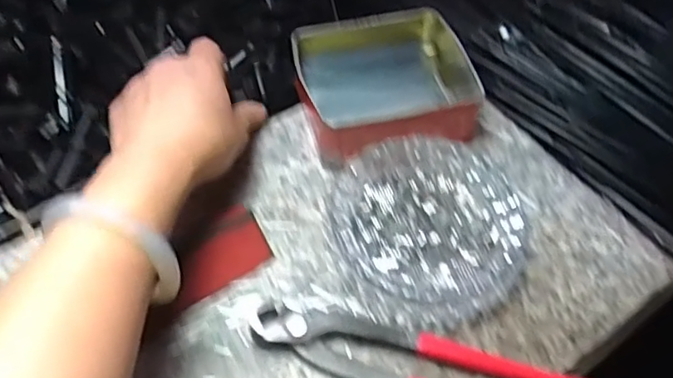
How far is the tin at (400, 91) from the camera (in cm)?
44.9
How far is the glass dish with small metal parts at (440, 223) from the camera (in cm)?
39.2
